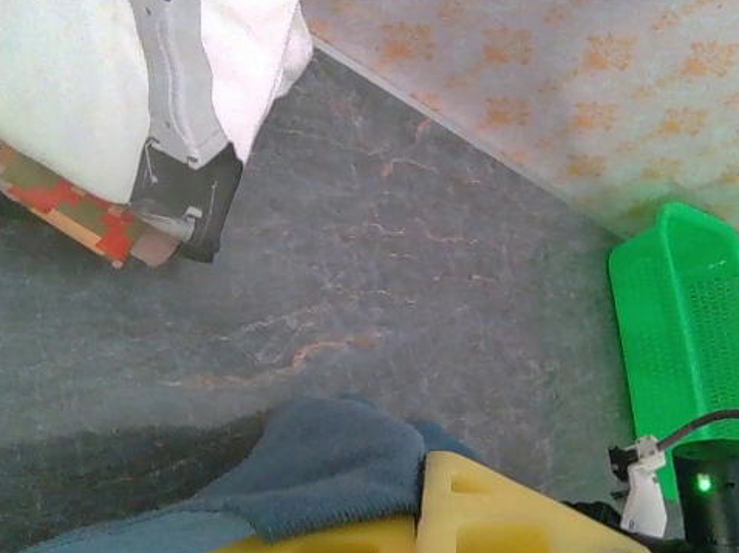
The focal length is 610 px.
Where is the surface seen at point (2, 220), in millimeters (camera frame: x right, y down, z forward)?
(-208, -32, 357)

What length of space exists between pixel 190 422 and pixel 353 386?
0.428ft

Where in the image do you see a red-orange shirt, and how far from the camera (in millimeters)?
[70,213], 320 millimeters

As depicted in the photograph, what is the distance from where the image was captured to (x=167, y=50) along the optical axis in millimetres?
320

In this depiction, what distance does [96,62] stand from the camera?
0.959ft

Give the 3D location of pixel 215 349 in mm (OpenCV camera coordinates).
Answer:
(-103, 49, 417)

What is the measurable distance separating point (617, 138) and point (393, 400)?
401 millimetres

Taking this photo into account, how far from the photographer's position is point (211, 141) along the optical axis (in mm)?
339

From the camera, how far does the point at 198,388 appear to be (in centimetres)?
40.4

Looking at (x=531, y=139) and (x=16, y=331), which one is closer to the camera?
(x=16, y=331)

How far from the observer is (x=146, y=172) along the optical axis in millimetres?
312

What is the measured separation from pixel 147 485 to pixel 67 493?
0.142 feet

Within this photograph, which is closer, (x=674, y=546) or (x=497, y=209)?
(x=674, y=546)

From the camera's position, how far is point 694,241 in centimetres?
79.9

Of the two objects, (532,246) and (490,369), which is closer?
(490,369)

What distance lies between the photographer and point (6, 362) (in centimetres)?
34.3

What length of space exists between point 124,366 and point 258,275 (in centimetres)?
11.3

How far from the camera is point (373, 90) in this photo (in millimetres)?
572
